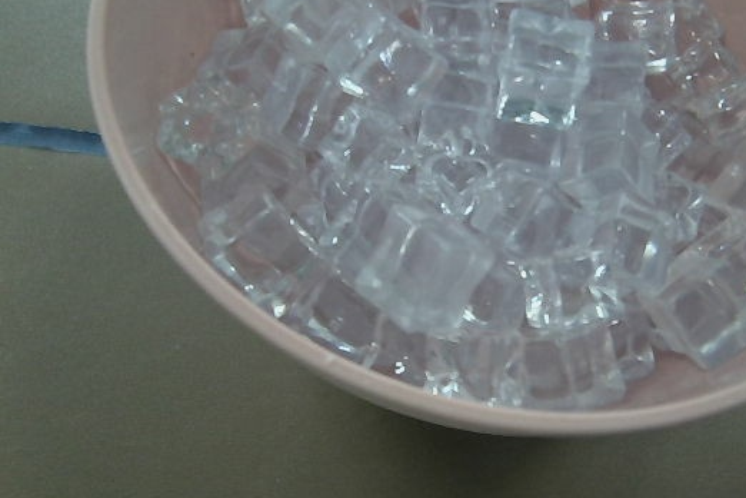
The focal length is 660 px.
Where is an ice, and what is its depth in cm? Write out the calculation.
Pixel: (545, 67)
Endpoints: (534, 124), (555, 17)
Size in the image = sqrt((555 - 534)^2 + (124 - 17)^2) = 109 px
Actual size ≈ 3.1 cm
Distance from the camera = focal length * actual size / size in the image = 660 * 3.1 / 109 = 18.8 cm
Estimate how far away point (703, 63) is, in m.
0.22
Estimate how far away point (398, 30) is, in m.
0.20
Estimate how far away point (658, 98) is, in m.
0.22
